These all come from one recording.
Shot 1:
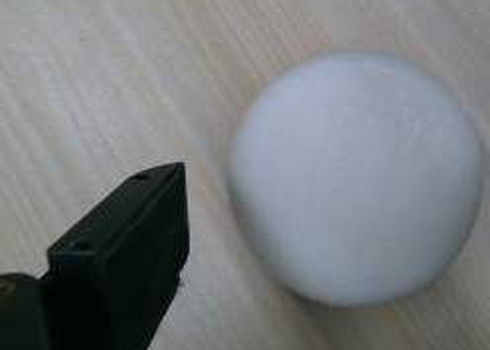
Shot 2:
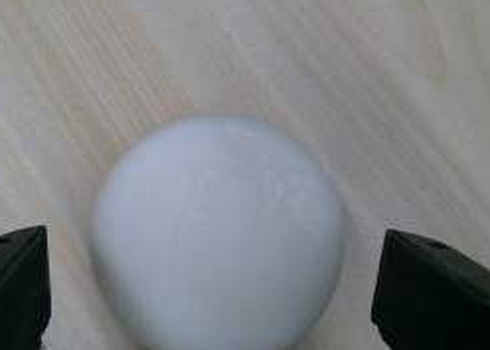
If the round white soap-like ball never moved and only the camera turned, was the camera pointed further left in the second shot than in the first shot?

no

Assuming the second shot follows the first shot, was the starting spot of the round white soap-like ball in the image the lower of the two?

no

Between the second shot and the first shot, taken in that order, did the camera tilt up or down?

down

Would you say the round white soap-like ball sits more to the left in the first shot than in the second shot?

no

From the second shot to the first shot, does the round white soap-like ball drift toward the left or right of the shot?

right

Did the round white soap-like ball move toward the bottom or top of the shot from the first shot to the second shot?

bottom

